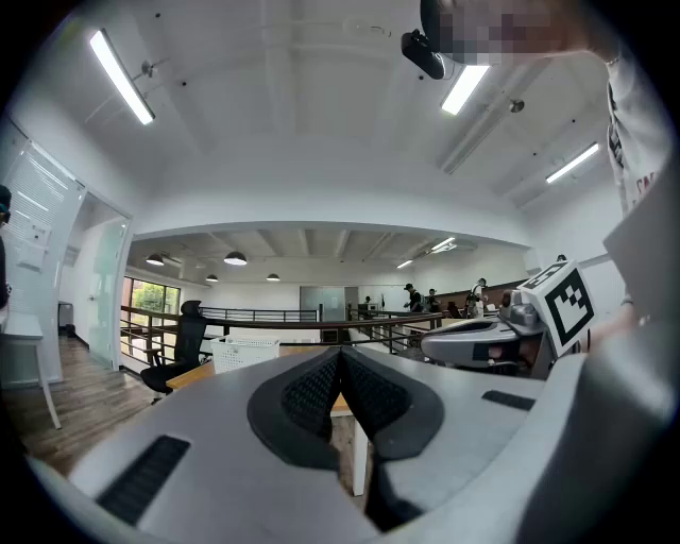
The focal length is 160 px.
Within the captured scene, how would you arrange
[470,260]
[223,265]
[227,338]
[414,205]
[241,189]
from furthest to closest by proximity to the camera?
1. [223,265]
2. [470,260]
3. [414,205]
4. [241,189]
5. [227,338]

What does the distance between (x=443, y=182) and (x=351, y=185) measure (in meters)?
1.78

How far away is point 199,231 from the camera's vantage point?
5.954ft

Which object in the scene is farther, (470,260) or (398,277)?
(398,277)

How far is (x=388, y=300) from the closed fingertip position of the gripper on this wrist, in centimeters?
671.0

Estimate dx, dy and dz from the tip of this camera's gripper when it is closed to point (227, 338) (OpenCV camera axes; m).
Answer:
(-0.708, 0.390, 0.749)

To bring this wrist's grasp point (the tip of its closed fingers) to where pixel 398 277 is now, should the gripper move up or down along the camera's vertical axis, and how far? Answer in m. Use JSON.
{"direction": "down", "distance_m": 0.337}

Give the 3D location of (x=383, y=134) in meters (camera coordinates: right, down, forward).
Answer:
(0.749, -2.236, 2.137)

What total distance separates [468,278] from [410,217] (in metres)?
4.31

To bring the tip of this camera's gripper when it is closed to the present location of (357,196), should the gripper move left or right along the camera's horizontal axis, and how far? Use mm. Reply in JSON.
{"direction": "right", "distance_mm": 261}

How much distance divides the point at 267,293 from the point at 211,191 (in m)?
5.82

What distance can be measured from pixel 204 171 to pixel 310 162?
1.78 meters

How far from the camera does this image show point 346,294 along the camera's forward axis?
7584mm

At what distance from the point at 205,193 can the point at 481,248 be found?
706.1 cm

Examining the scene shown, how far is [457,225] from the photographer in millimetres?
2151

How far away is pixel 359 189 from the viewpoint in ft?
6.87

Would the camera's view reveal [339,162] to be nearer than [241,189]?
No

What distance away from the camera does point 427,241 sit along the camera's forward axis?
546.5cm

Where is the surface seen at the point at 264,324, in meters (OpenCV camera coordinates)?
(-0.804, 0.606, 1.606)

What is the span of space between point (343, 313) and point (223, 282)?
596.8 cm

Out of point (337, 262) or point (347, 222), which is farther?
point (337, 262)

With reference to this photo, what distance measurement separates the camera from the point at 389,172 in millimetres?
2239

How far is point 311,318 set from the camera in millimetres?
7186

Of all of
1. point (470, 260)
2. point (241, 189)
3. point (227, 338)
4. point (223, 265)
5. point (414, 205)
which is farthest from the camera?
point (223, 265)

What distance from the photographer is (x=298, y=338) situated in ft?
21.30

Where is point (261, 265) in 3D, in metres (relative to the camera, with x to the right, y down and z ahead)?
(-3.554, -0.191, 7.093)

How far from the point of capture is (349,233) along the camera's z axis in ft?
17.45
